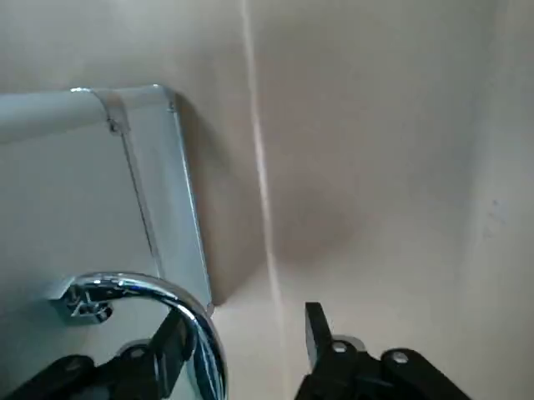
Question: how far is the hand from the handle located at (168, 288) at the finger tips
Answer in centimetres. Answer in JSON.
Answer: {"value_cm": 4.2}

